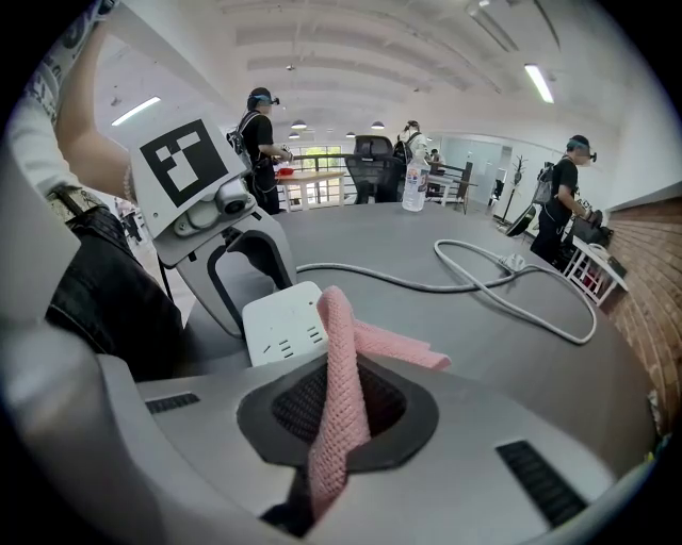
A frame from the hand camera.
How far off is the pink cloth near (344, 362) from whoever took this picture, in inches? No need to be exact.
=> The pink cloth near (344, 362) sits about 3 inches away.
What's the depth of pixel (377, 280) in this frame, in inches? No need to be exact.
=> Around 9 inches.
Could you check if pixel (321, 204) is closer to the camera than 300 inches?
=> Yes
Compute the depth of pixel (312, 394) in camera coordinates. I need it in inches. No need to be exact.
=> The depth is 3 inches.
